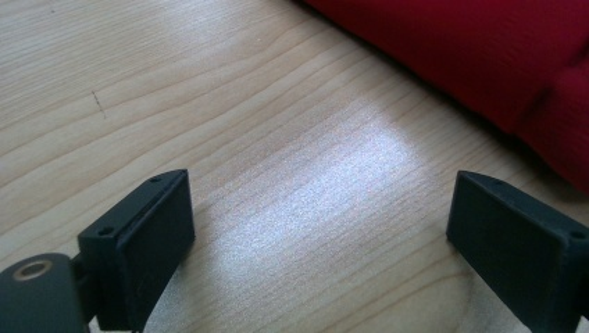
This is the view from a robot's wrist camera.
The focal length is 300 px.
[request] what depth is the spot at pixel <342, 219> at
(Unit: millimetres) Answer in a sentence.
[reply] From the lens, the spot at pixel <342, 219> is about 106 millimeters away.
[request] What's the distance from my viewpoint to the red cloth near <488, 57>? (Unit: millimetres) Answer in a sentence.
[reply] In this image, the depth of the red cloth near <488, 57> is roughly 107 millimeters.
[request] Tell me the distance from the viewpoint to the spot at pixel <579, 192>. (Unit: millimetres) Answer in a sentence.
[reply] From the viewpoint of this photo, the spot at pixel <579, 192> is 111 millimeters away.
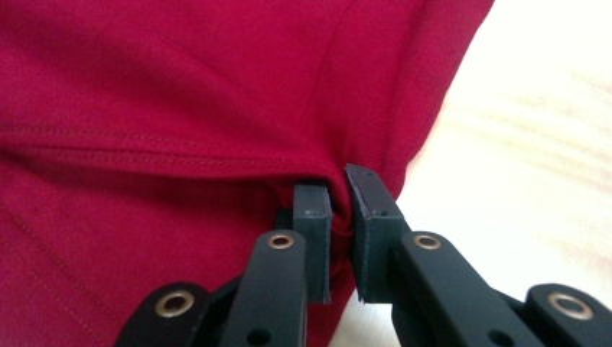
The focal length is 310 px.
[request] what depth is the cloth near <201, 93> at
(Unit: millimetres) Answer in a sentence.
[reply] From the lens, the cloth near <201, 93> is about 113 millimeters away.
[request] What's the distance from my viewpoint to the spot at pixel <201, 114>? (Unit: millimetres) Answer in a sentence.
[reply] In this image, the depth of the spot at pixel <201, 114> is roughly 116 millimeters.
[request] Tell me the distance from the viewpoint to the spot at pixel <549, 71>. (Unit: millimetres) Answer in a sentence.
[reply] From the viewpoint of this photo, the spot at pixel <549, 71> is 155 millimeters away.
